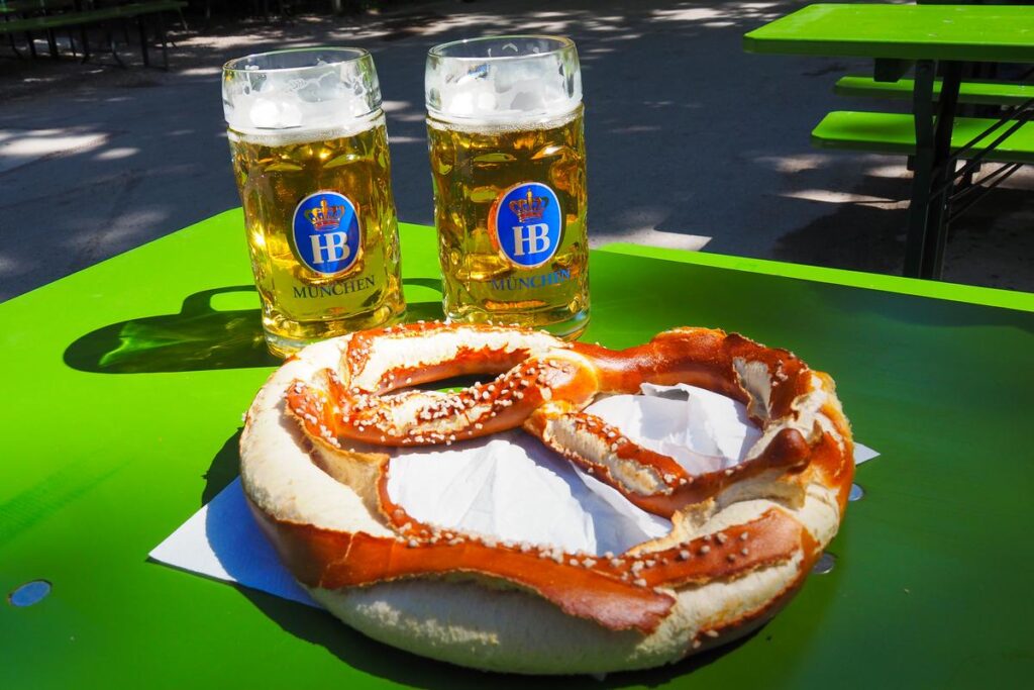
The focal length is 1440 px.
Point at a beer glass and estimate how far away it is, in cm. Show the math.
Location: (315, 192)
Opposite edges: (295, 50), (334, 335)
Size in the image = sqrt((334 - 295)^2 + (335 - 50)^2) = 288 px
Real size: about 18.1 cm
Depth = focal length * real size / size in the image = 1440 * 18.1 / 288 = 90.5 cm
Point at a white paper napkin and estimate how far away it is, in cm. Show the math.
Location: (497, 488)
Opposite edges: (149, 556), (873, 452)
Size in the image = sqrt((873 - 149)^2 + (556 - 452)^2) = 731 px
Real size: about 40.8 cm
Depth = focal length * real size / size in the image = 1440 * 40.8 / 731 = 80.4 cm
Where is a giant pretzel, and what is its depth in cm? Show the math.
Location: (543, 584)
Opposite edges: (245, 480), (841, 509)
Size in the image = sqrt((841 - 245)^2 + (509 - 480)^2) = 597 px
Real size: about 30.8 cm
Depth = focal length * real size / size in the image = 1440 * 30.8 / 597 = 74.3 cm
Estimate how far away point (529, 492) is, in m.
0.80
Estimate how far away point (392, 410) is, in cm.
85.5
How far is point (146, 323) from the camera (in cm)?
104.6
